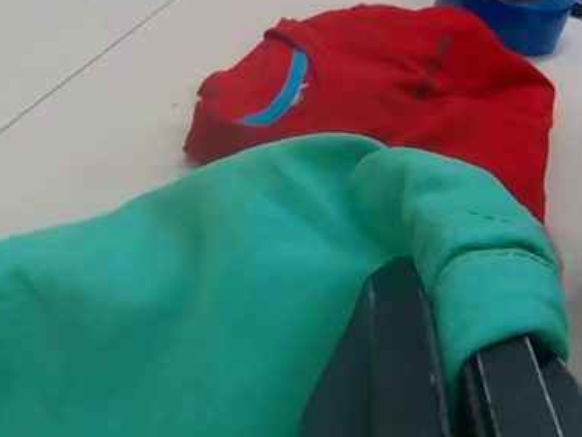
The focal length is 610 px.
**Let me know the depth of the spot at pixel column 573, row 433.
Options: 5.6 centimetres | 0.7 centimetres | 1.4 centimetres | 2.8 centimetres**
5.6 centimetres

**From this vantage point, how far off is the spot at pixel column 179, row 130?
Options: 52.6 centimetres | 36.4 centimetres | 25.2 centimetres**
36.4 centimetres

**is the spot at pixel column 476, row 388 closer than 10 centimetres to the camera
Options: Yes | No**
Yes

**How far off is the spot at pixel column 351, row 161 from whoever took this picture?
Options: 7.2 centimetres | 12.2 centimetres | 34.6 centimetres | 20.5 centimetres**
12.2 centimetres

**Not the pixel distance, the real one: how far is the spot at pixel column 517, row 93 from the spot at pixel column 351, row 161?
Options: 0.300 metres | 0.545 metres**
0.300 metres

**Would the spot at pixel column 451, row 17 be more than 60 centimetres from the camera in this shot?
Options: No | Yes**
No

